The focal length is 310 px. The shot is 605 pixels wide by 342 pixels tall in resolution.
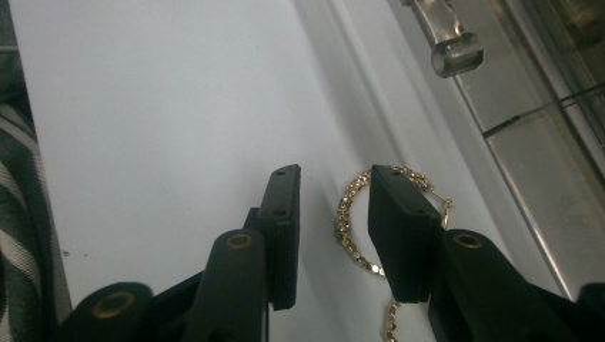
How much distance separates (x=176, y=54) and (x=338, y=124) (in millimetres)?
77

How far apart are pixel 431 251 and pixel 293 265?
0.031 m

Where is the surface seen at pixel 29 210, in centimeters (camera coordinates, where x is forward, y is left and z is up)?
(16.5, 14.7, -2.1)

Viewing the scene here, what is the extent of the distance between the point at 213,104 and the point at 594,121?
0.164m

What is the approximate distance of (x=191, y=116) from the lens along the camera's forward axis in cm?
12.9

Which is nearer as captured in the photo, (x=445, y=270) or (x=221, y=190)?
(x=445, y=270)

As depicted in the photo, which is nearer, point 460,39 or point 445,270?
point 445,270

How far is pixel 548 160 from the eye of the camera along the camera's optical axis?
0.442ft

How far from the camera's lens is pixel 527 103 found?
0.458 ft

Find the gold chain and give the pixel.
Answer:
(344, 225)

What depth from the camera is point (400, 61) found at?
0.461ft

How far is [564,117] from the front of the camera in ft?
0.455

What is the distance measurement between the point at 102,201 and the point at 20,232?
0.234ft

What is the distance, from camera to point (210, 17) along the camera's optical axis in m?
0.139

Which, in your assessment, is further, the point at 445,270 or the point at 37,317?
the point at 37,317

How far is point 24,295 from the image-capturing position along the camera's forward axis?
0.141 meters

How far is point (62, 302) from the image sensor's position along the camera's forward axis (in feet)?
0.510

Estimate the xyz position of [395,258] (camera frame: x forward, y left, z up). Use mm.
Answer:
(73, -22, -21)
